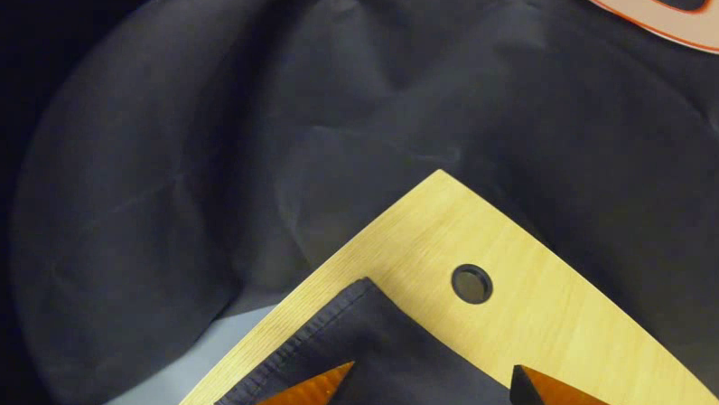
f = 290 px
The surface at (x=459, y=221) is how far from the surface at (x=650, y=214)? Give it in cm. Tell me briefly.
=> Just about 27.0 cm.
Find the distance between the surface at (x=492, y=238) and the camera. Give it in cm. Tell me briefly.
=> The camera is 37.5 cm from the surface at (x=492, y=238).
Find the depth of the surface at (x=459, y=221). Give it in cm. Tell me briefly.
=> It's about 38.9 cm away.
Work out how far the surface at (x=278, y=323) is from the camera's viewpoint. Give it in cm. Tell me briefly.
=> Around 26.9 cm.
